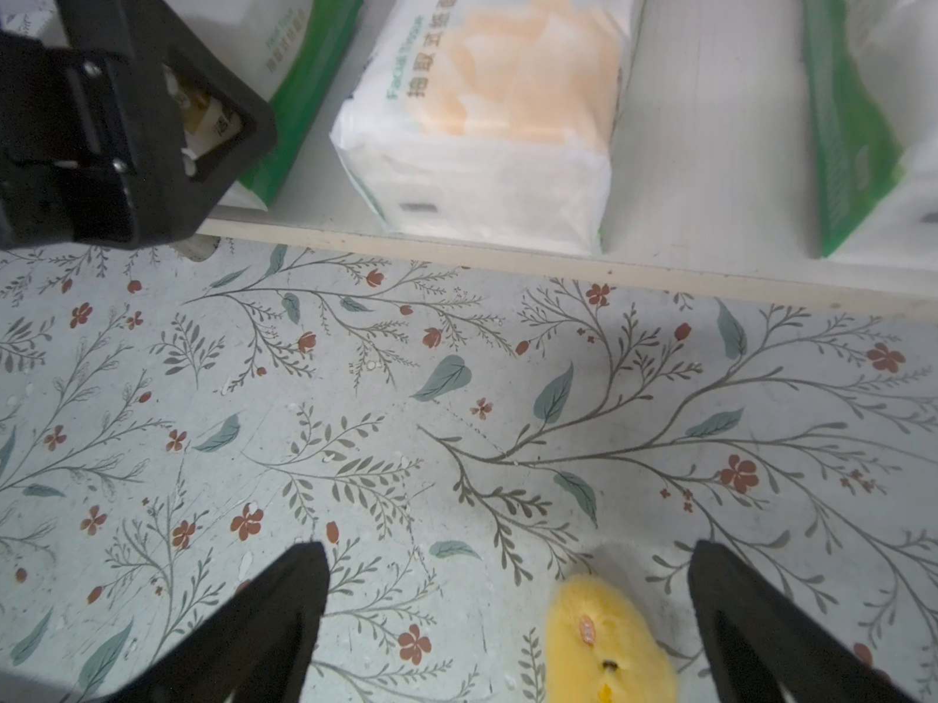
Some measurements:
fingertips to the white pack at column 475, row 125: 11.0 centimetres
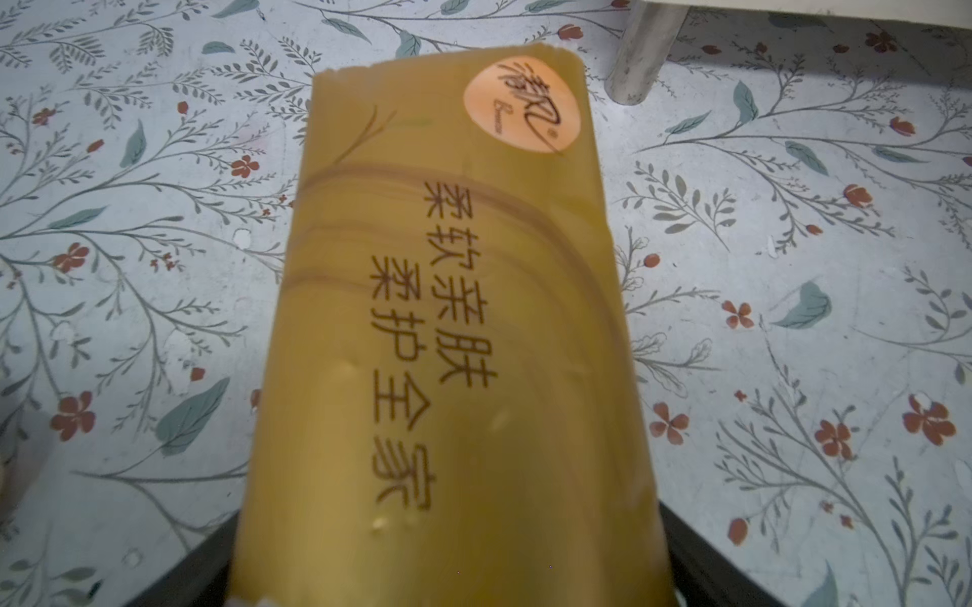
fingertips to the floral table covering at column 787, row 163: 20.3 centimetres
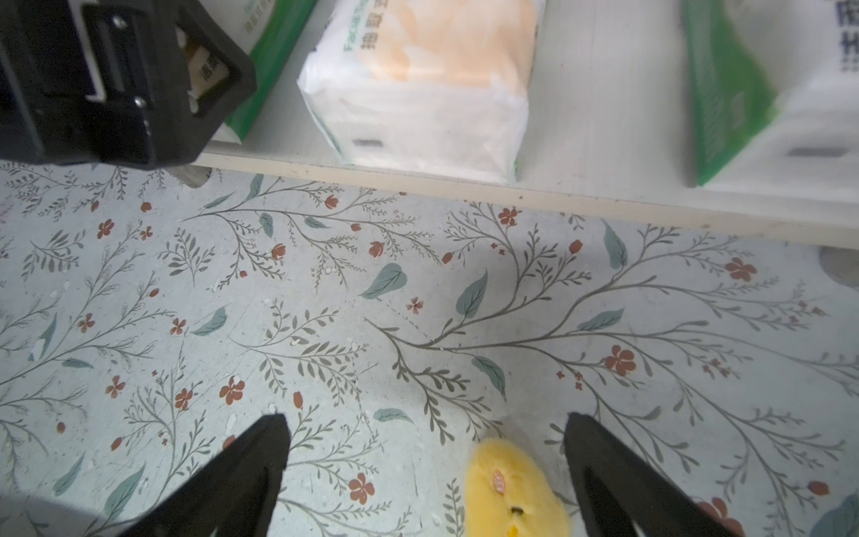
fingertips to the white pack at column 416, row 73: 11.2 centimetres
